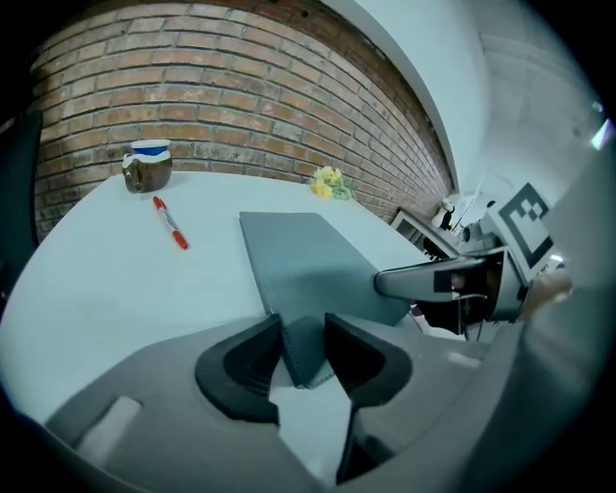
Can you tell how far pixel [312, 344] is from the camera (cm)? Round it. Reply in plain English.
10cm or so.
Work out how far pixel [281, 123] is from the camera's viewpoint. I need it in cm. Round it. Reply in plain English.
42cm, roughly.
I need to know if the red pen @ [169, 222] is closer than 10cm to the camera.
no
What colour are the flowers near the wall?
The flowers are yellow.
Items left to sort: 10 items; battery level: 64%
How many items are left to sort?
10 items
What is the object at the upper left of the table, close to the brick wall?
It is a mug.
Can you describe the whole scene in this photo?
A gripper with black fingers reaches over a white table, holding the edge of a flat grey object, while another gripper-like device is at the right. A brown mug, a red pen and some yellow flowers are also on the table. A brick wall stands behind it.
